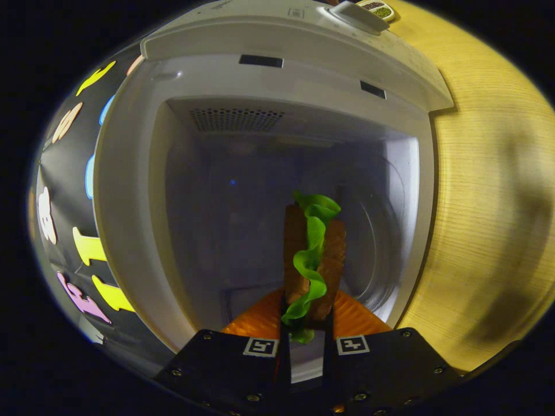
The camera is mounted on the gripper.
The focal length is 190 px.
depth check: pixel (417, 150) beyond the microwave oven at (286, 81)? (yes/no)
yes
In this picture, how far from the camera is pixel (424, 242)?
131 millimeters
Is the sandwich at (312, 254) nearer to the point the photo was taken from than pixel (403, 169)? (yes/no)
yes
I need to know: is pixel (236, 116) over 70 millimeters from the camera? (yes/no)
yes
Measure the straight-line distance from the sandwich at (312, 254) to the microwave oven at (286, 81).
105 millimeters
